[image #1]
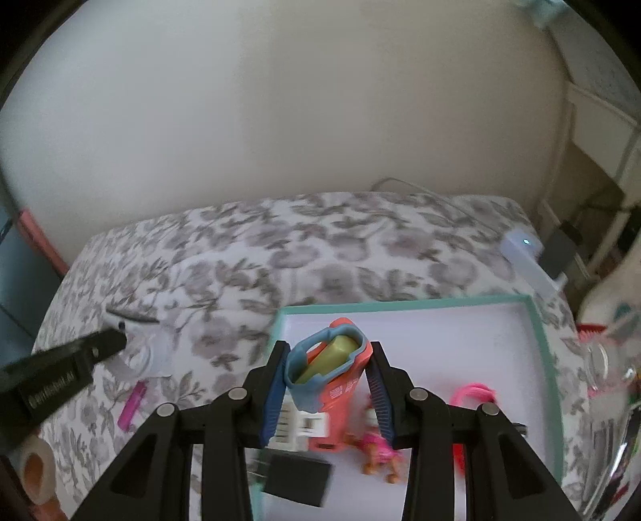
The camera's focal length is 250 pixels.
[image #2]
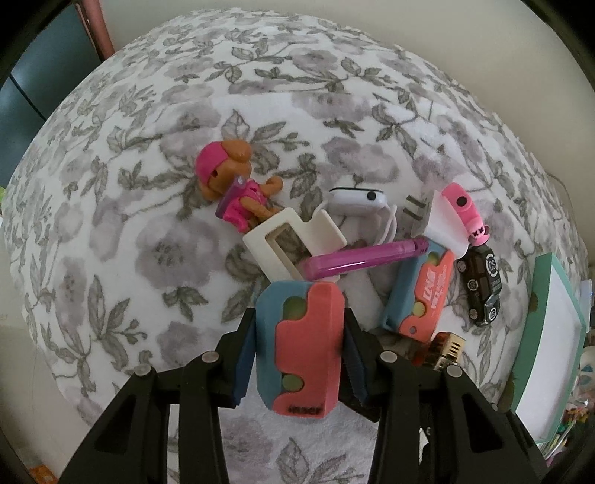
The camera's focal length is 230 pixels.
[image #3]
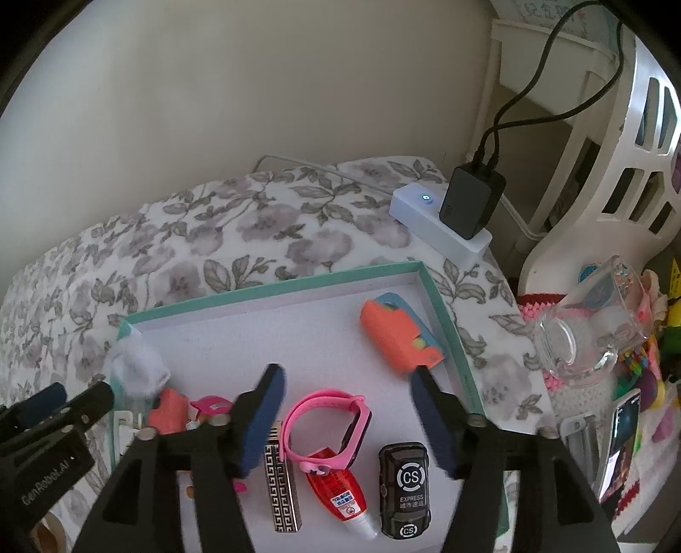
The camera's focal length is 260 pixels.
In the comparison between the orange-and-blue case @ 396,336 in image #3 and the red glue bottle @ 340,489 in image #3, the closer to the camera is the red glue bottle.
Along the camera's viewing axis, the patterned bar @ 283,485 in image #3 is 13 centimetres out.
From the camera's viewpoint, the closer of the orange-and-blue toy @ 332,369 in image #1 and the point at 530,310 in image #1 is the orange-and-blue toy @ 332,369 in image #1.
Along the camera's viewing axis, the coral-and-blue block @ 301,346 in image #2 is 10 centimetres out.
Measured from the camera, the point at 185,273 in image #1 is 35 centimetres away.
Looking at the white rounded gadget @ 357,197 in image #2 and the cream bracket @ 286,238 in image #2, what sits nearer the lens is the white rounded gadget.
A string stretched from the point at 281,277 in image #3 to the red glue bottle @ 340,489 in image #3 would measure 18 centimetres.
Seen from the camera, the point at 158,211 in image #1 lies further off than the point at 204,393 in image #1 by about 28 centimetres.
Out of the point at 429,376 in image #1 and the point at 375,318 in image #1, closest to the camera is the point at 429,376 in image #1.
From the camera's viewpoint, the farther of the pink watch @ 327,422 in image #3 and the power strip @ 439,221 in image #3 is the power strip.
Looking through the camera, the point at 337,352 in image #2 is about 10 centimetres away.
